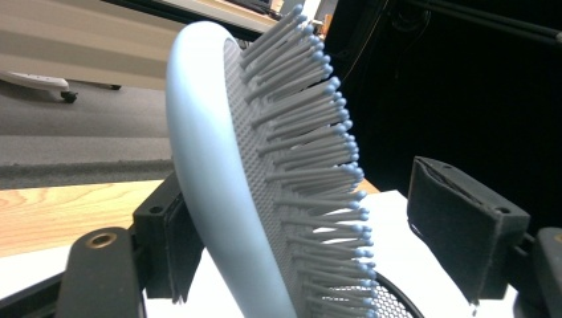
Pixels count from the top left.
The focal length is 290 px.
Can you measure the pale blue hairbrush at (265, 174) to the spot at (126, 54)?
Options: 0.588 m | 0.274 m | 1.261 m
1.261 m
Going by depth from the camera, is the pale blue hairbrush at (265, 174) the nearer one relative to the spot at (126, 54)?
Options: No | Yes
Yes
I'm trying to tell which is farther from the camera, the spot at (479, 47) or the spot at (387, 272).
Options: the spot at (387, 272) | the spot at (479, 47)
the spot at (479, 47)
